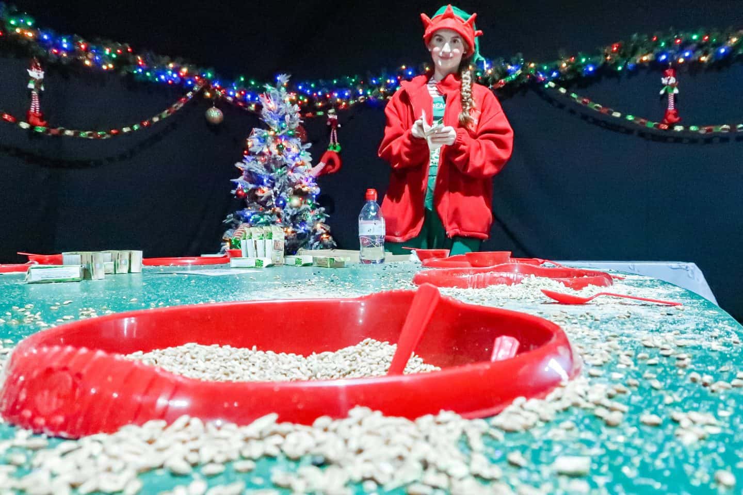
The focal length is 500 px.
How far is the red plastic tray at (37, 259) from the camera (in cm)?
151.7
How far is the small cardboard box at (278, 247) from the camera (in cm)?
168.7
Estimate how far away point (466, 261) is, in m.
1.367
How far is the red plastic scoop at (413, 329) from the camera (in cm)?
51.3
